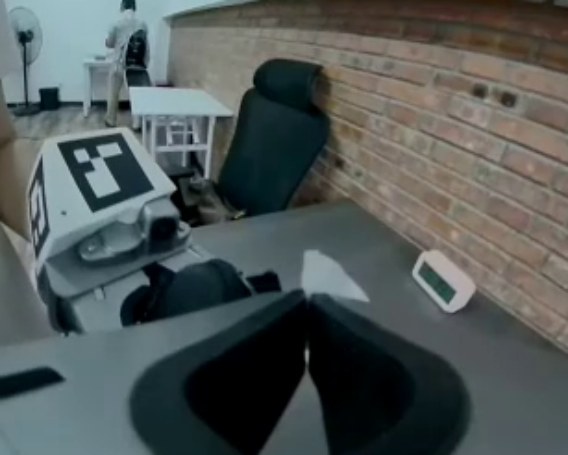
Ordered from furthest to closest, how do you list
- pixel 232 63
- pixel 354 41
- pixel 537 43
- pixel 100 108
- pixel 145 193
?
pixel 100 108, pixel 232 63, pixel 354 41, pixel 537 43, pixel 145 193

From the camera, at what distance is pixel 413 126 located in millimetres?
658

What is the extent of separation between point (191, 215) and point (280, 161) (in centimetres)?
41.6

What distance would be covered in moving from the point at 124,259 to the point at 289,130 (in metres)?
0.855

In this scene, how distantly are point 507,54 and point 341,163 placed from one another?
611 mm

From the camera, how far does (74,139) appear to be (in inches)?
6.28

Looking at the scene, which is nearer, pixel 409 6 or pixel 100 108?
pixel 409 6

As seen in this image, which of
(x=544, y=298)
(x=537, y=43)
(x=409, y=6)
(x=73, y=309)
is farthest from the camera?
(x=409, y=6)

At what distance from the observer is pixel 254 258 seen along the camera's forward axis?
0.628 m

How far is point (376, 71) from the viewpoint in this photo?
704 mm

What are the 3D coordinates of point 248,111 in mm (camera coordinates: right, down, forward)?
(-157, -481, 1103)

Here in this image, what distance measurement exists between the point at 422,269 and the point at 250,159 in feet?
2.498

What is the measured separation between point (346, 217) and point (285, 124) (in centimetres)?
40.9

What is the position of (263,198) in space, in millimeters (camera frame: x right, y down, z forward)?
(-76, -104, 1033)

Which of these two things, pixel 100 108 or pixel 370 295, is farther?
pixel 100 108

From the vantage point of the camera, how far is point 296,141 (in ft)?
2.998

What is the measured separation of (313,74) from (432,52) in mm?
390

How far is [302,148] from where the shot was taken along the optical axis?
901 mm

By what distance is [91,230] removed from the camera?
153 mm

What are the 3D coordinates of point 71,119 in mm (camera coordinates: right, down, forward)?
(-2627, -1148, 2813)

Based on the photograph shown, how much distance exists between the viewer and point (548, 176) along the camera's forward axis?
0.417m

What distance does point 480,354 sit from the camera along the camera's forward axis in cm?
46.2

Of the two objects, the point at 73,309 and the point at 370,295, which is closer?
the point at 73,309
